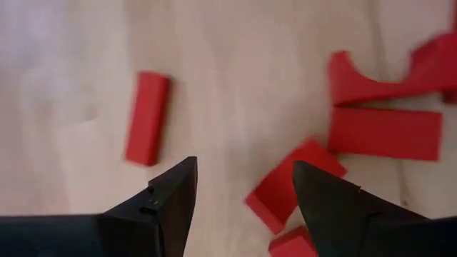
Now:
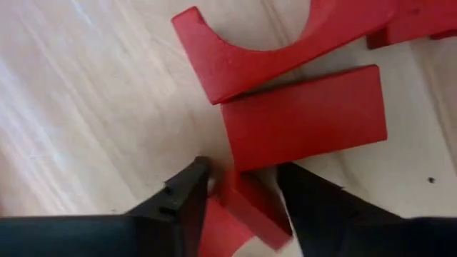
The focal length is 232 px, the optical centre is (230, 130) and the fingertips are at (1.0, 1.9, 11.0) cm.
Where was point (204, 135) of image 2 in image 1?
[313, 124]
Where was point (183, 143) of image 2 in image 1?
[300, 124]
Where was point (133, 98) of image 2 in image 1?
[284, 91]
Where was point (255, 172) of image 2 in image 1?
[338, 153]
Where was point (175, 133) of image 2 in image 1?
[297, 117]
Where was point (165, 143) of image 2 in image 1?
[290, 120]
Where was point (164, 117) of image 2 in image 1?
[296, 106]
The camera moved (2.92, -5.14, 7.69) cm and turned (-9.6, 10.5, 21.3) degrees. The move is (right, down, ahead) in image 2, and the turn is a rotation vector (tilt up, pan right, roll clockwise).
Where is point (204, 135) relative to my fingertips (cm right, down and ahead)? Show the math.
In image 1: (313, 124)
Lens distortion: small
Without the rotation = (313, 124) rotated by (9.6, -10.5, -21.3) degrees = (255, 65)
Shift in y = 65 - 135 = -70 px
Pixels from centre = 65 - 130 = -65 px
Depth = (focal length × move down - pixels from centre × move ahead) / shift = (232 × (-5.14) - (-65) × 7.69) / (-70) = (-1192.48 - (-499.85)) / (-70) = -692.63 / (-70) = 9.9 cm
Right of the camera = (x - centre x) × depth / focal length = (204 - 230) × 9.9 / 232 = -1.1 cm
Down from the camera = (y - centre y) × depth / focal length = (135 - 130) × 9.9 / 232 = 0.2 cm
From the fingertips = (right, down, depth) - fingertips = (-1.1, 0.2, 9.9) - (1.0, 1.9, 11.0) = (-2.1, -1.7, -1.1) cm
Between the fingers? no
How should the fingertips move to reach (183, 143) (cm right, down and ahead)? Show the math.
In image 1: (300, 124)
Lens distortion: small
Without the rotation = (300, 124) rotated by (9.6, -10.5, -21.3) degrees = (244, 69)
Shift in y = 69 - 143 = -74 px
Pixels from centre = 69 - 130 = -61 px
Depth = (focal length × move down - pixels from centre × move ahead) / shift = (232 × (-5.14) - (-61) × 7.69) / (-74) = (-1192.48 - (-469.09)) / (-74) = -723.39 / (-74) = 9.8 cm
Right of the camera = (x - centre x) × depth / focal length = (183 - 230) × 9.8 / 232 = -2.0 cm
Down from the camera = (y - centre y) × depth / focal length = (143 - 130) × 9.8 / 232 = 0.5 cm
From the fingertips = (right, down, depth) - fingertips = (-2.0, 0.5, 9.8) - (1.0, 1.9, 11.0) = (-3.0, -1.4, -1.2) cm
Between the fingers? maybe
